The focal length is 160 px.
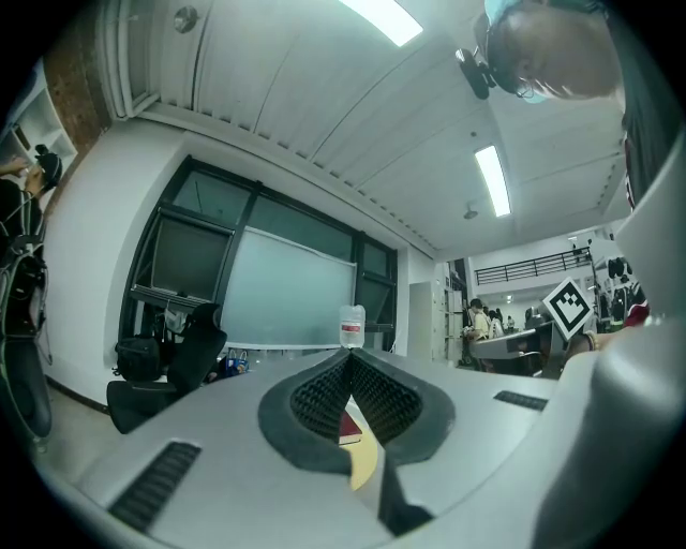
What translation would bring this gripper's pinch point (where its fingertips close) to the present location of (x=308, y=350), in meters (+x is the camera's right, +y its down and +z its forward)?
(-0.467, 0.902, 1.751)

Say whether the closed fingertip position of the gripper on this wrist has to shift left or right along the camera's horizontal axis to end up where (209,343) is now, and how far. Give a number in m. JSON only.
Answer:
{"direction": "left", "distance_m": 0.880}

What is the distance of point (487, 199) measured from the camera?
5.814ft

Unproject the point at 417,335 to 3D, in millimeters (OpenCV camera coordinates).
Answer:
(1124, 979, 2327)

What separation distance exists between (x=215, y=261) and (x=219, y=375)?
1.066 m

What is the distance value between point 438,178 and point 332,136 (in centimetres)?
133.7

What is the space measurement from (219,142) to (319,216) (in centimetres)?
150.1

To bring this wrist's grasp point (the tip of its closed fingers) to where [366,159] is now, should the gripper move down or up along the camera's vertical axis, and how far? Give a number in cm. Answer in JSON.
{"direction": "up", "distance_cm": 133.0}

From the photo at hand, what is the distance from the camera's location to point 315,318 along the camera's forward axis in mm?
1929

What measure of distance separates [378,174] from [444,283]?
335.6cm

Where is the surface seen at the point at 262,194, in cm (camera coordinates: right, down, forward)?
(-101.9, -95.5, 174.7)

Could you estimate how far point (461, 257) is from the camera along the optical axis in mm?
3145

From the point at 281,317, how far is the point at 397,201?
2185 millimetres

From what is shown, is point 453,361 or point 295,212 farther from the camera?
point 453,361

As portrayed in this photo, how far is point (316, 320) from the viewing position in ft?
6.356

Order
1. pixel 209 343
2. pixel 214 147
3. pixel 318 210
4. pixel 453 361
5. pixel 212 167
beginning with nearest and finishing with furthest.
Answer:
pixel 209 343 < pixel 214 147 < pixel 212 167 < pixel 318 210 < pixel 453 361

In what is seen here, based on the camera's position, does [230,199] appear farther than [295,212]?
No

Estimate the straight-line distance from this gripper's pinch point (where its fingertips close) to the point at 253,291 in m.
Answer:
1.719

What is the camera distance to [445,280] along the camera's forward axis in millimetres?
3937

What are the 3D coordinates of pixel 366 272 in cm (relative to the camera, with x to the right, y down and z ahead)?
(31.6, 0.4, 247.6)

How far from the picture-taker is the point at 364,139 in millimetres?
1376

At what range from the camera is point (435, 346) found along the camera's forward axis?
2183 millimetres

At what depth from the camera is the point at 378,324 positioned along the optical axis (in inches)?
100.49

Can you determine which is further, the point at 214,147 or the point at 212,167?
the point at 212,167

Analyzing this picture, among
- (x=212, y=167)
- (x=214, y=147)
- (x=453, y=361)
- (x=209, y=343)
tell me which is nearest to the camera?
(x=209, y=343)

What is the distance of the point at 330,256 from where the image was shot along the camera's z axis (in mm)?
2204

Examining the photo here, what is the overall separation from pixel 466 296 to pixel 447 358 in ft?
18.037
